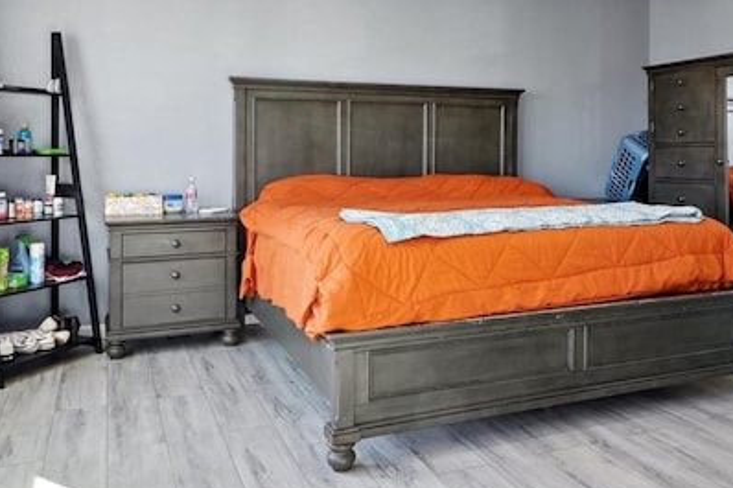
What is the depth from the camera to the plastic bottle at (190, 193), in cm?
420.7
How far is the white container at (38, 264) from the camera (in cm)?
360.5
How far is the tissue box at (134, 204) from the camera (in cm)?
395.7
